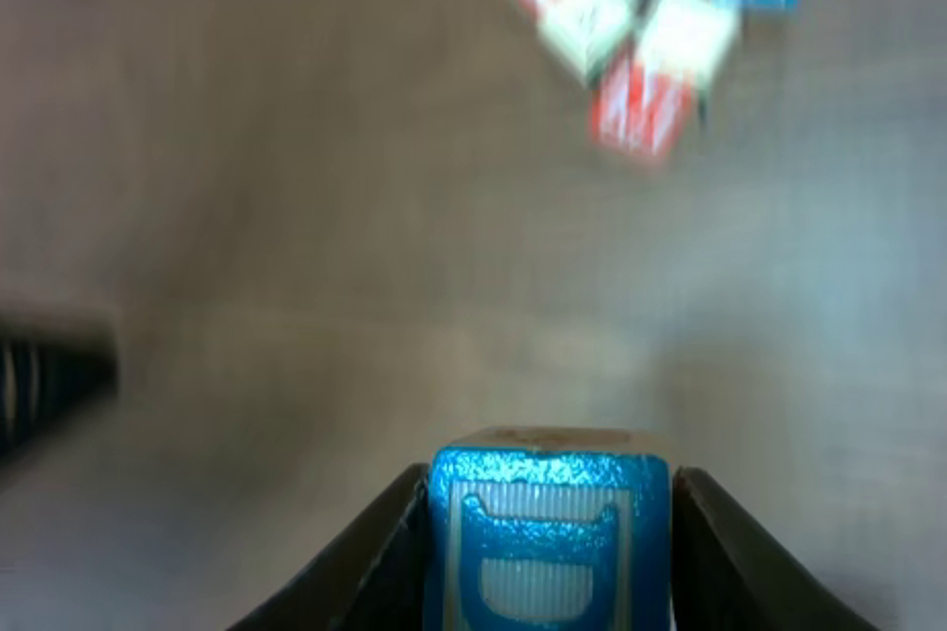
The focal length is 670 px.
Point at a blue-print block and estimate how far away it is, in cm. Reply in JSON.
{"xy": [548, 496], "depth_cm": 8.0}
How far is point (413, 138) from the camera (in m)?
0.292
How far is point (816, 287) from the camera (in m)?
0.238
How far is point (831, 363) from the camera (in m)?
0.233
